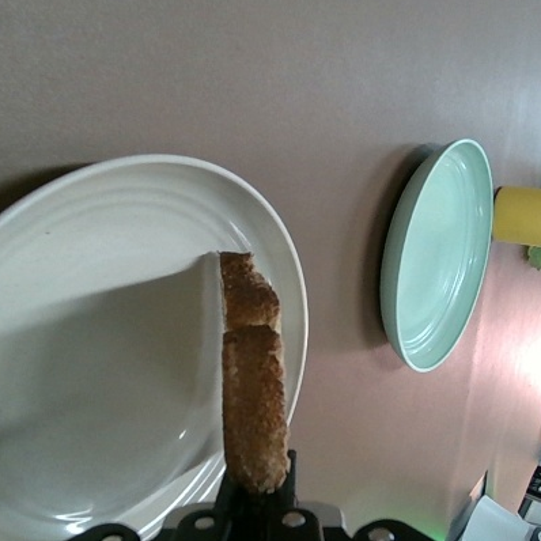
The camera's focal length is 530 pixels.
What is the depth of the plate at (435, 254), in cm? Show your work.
Physical span ≈ 19.3 cm
Edge pixels: (411, 366), (461, 141)
Span in the image = √((461 - 411)² + (366 - 141)²) = 230 px
Depth = focal length · physical span / span in the image = 530 · 19.3 / 230 = 44.5 cm
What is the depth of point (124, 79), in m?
0.202
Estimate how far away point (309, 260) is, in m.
0.327
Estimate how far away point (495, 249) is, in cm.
64.8
